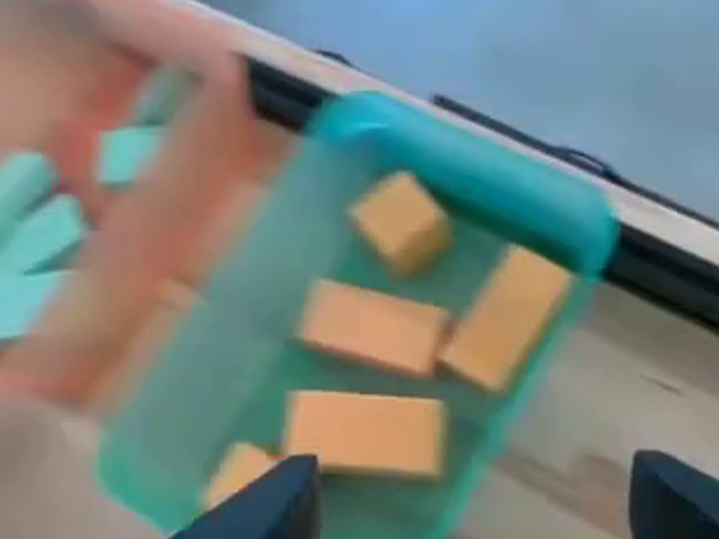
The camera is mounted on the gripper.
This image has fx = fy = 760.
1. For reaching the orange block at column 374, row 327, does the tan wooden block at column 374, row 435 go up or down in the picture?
up
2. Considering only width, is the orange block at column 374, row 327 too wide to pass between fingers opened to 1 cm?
yes
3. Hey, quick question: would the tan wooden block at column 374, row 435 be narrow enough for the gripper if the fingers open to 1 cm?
no
